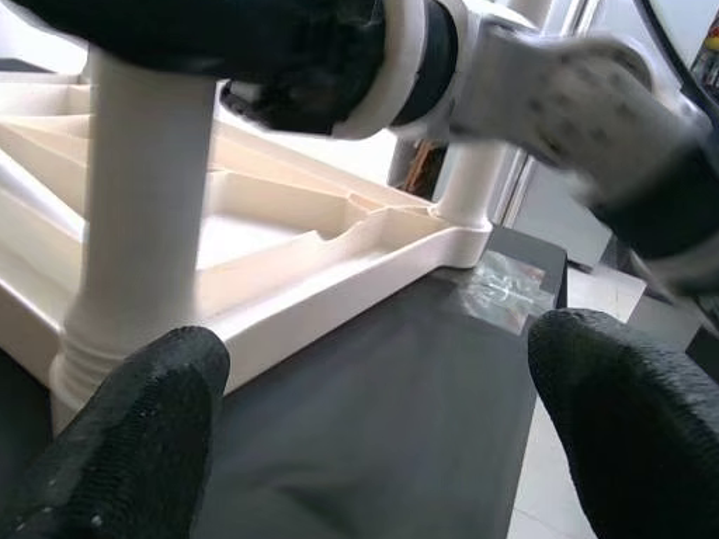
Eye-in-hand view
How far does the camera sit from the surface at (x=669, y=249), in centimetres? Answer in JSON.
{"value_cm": 23.4}

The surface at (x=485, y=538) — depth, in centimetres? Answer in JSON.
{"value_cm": 23.9}

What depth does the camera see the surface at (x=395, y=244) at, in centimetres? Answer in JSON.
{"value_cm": 46.1}

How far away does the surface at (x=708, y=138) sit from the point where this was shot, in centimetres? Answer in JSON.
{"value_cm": 21.3}

